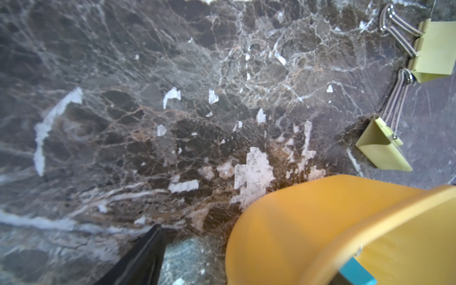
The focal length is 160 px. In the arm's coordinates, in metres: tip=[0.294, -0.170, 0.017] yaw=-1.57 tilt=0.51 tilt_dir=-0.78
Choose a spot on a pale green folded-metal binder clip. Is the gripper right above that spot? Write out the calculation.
Pale green folded-metal binder clip: at (379, 143)
Going straight down, the gripper lands at: (220, 224)
Error right in the image: about 0.137 m
Error up in the image: about 0.044 m
Image right, in the arm's axes = (cos(yaw), sin(yaw)) = (cos(-1.57), sin(-1.57)) = (0.001, -1.000)
Image up, in the arm's axes = (-sin(yaw), cos(yaw)) = (1.000, 0.001)
Move = error right * image right + error up * image up = 0.137 * (0.001, -1.000) + 0.044 * (1.000, 0.001) = (0.044, -0.137) m
Goal = tip + move = (0.294, -0.170) + (0.044, -0.137) = (0.338, -0.307) m
Length of the move = sqrt(0.044^2 + (-0.137)^2) = 0.144 m
Lined up (within 0.02 m)? 0.144 >= 0.02, so no
